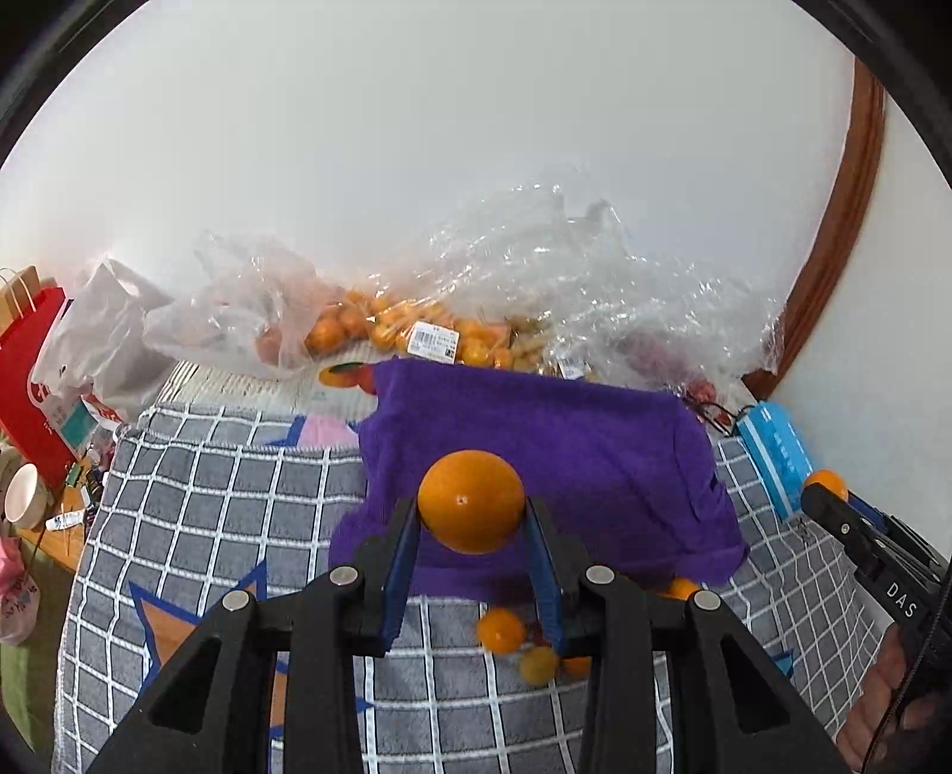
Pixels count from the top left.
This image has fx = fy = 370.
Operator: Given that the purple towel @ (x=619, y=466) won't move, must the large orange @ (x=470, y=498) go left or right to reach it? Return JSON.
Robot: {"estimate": "right"}
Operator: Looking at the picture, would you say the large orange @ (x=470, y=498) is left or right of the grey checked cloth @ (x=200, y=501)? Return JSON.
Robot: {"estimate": "right"}
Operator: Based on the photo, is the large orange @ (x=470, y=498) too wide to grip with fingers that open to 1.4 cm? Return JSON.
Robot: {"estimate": true}
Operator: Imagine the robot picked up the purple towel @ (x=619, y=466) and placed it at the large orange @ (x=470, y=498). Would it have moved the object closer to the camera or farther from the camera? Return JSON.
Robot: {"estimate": "closer"}
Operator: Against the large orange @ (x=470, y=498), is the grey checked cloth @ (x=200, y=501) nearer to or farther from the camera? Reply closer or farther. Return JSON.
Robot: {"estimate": "farther"}
